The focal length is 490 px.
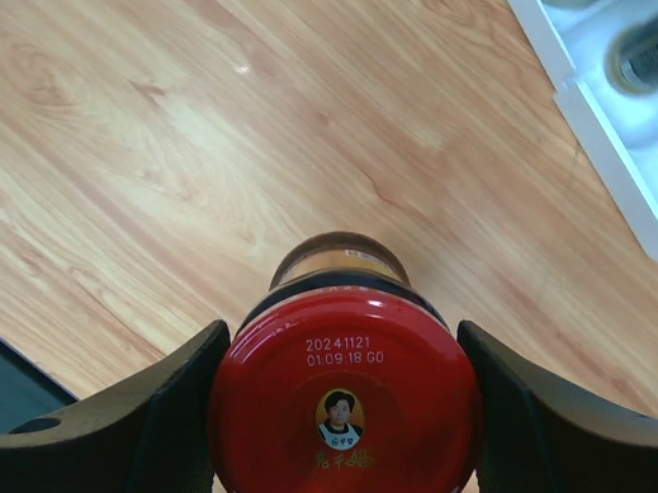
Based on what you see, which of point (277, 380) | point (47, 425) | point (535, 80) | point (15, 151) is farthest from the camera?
point (15, 151)

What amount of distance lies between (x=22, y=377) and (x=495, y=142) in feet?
1.182

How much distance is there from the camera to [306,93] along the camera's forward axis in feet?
1.013

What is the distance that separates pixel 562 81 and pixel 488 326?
0.156 meters

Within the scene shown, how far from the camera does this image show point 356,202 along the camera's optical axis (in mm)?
316

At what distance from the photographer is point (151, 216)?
1.081 feet

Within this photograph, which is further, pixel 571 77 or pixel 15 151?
pixel 15 151

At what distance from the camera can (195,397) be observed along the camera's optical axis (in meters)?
0.101

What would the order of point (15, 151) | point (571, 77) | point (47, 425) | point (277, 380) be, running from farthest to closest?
point (15, 151) > point (571, 77) > point (277, 380) > point (47, 425)

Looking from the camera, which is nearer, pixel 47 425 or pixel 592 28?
pixel 47 425

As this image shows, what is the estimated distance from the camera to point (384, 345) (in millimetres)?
103

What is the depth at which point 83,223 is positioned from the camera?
0.335 meters

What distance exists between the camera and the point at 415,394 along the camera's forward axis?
105 millimetres

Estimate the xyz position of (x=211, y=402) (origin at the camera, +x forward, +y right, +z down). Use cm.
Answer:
(10.7, -2.6, 3.4)

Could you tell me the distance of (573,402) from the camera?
3.14 inches

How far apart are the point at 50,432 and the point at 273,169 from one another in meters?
0.262

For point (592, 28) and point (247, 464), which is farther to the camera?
point (592, 28)

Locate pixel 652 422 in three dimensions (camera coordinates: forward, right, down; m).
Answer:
(0.067, 0.047, 0.025)

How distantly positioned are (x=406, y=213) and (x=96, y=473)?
10.56 inches

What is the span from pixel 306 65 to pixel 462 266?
160 millimetres

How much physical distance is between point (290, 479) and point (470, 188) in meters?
0.239

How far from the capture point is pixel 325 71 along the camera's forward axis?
0.306 meters

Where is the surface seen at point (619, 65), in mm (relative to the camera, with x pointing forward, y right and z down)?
(270, 164, -102)
